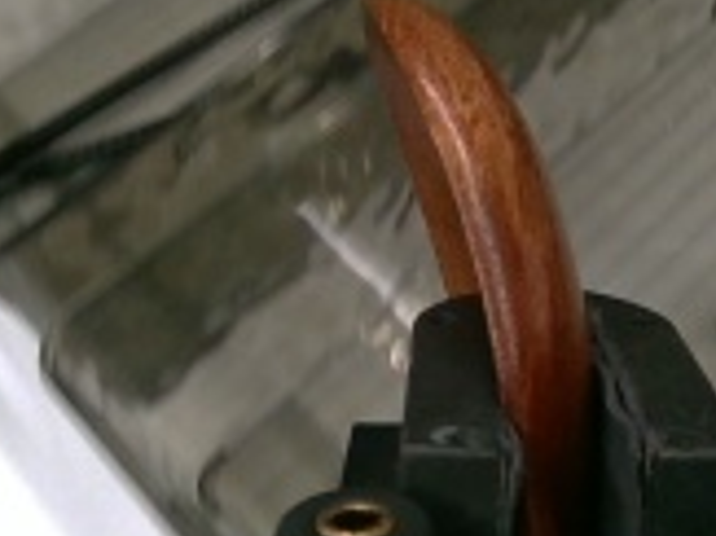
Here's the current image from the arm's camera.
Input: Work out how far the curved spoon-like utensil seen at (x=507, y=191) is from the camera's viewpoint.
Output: Around 3.4 in.
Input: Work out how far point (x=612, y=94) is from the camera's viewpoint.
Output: Around 11.2 in.
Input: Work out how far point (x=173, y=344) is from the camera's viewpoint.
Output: Around 10.3 in.
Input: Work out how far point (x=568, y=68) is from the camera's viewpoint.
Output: Around 10.8 in.
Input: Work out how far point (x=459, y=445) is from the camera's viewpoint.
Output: Around 2.9 in.
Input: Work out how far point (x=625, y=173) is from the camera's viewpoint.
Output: Around 10.7 in.
